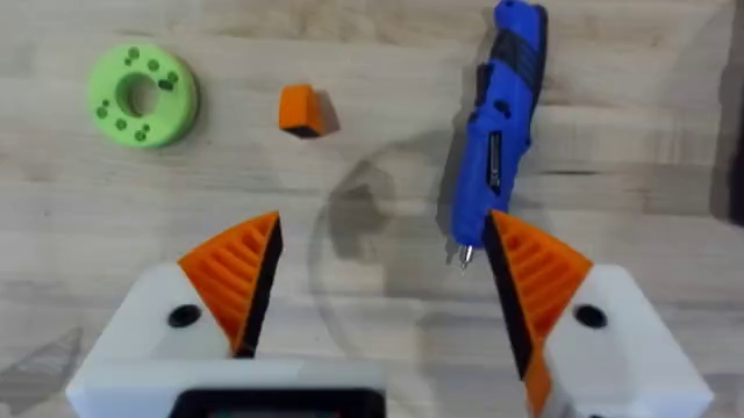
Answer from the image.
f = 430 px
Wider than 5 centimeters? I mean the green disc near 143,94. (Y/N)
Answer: Y
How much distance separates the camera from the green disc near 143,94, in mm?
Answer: Roughly 380 millimeters
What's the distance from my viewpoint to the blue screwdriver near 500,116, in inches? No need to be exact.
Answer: Roughly 13 inches
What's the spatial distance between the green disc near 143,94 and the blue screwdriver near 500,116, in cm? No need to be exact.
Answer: Roughly 31 centimeters
